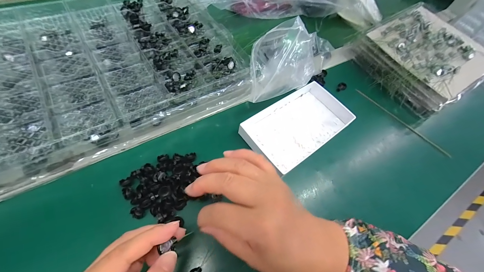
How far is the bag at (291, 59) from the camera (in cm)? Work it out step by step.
Edge pixels: (249, 101), (326, 40)
Real size: about 15.4 cm
Apparent size = sqrt((326 - 249)^2 + (101 - 40)^2) = 98 px
Focal length: about 200 px
Distance = focal length * real size / apparent size = 200 * 15.4 / 98 = 31.4 cm
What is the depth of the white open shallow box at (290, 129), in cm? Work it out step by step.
Edge pixels: (258, 152), (332, 95)
Real size: about 15.6 cm
Apparent size = sqrt((332 - 258)^2 + (152 - 95)^2) = 93 px
Distance = focal length * real size / apparent size = 200 * 15.6 / 93 = 33.5 cm
